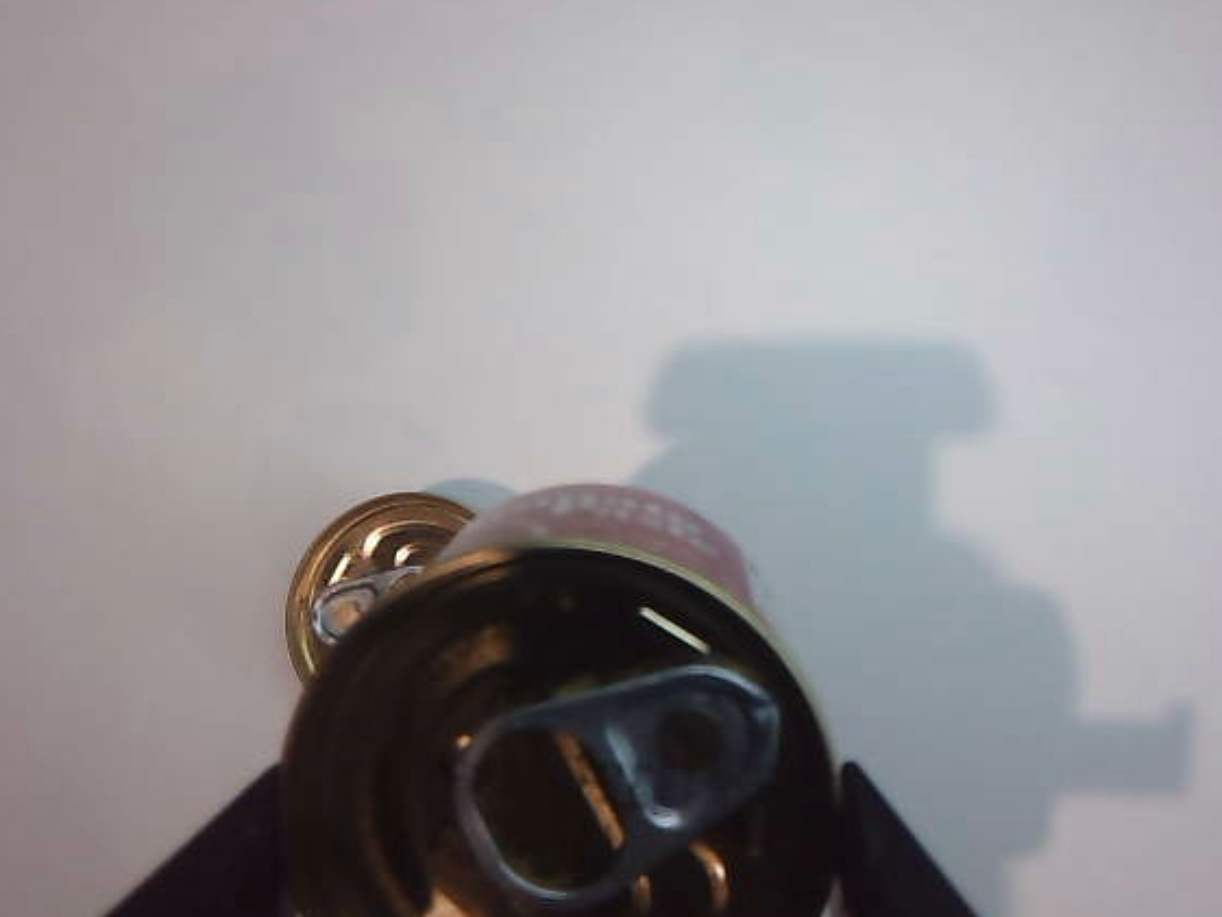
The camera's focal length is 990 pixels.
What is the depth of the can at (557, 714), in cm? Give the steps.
True size ≈ 4.8 cm
Edges: (297, 714), (813, 714)
Size in pixels = 813 - 297 = 516 px
Distance from the camera = focal length × true size / size in pixels = 990 × 4.8 / 516 = 9.2 cm
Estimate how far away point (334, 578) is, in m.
0.218
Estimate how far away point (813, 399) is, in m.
0.256
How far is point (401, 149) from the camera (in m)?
0.281
